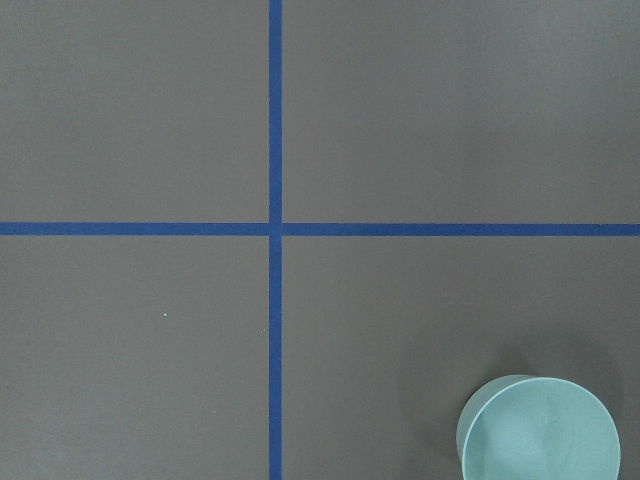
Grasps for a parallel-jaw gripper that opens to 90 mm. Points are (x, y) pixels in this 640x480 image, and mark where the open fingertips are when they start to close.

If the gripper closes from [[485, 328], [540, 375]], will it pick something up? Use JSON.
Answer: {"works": false, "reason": "blocked"}

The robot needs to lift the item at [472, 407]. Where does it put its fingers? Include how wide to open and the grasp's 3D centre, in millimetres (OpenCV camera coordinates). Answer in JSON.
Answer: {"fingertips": [[459, 383], [487, 409]], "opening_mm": 31, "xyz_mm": [121, 122, 366]}

